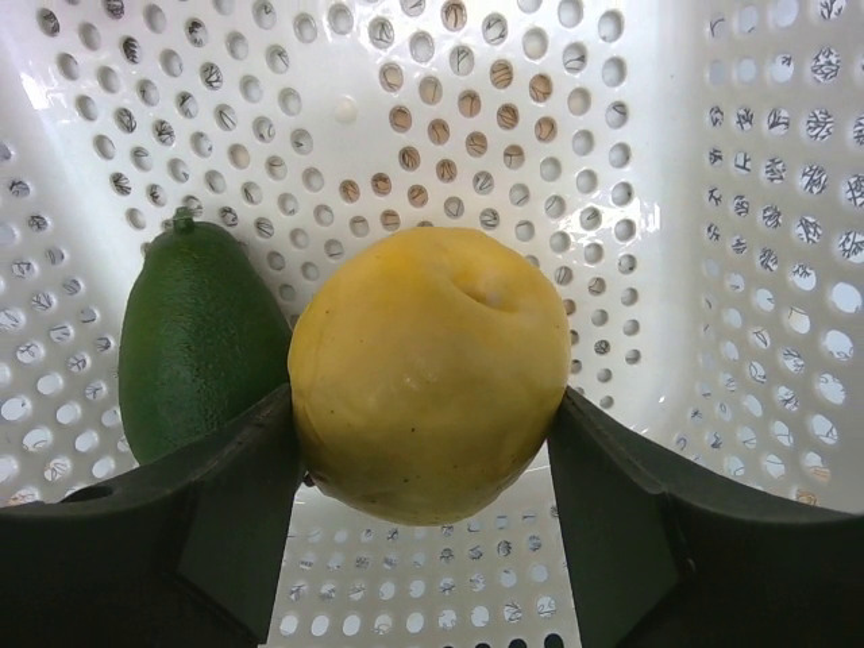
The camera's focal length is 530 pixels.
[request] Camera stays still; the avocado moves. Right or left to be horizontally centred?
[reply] right
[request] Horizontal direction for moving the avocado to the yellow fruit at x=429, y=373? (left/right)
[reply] right
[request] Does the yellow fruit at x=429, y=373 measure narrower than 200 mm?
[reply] Yes.
